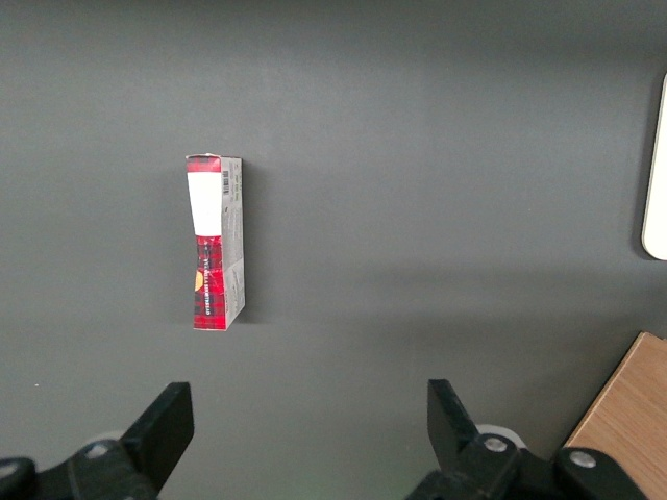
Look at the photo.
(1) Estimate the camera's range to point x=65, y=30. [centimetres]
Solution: 49.8
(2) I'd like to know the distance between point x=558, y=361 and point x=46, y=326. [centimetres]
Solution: 74.7
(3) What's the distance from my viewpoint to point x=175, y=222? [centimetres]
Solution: 54.7
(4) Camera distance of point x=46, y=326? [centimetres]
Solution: 57.8
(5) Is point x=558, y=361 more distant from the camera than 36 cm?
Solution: yes
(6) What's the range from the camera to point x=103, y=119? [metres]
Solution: 0.518
